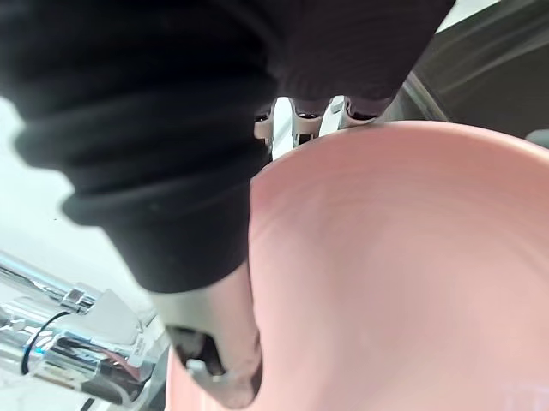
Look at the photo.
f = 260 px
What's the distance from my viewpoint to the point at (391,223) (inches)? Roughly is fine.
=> 5in.
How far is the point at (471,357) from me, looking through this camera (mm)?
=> 104mm.
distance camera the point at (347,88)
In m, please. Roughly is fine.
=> 0.08m.
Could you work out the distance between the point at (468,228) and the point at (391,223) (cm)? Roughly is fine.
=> 3cm.
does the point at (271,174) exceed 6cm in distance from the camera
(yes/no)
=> Yes.
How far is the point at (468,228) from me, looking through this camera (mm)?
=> 103mm.
